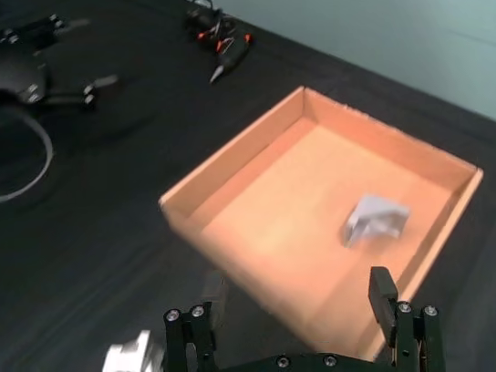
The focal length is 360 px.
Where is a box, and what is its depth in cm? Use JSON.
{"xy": [226, 173], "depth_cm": 35.7}
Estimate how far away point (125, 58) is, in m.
0.528
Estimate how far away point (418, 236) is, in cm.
31.6
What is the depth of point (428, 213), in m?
0.332
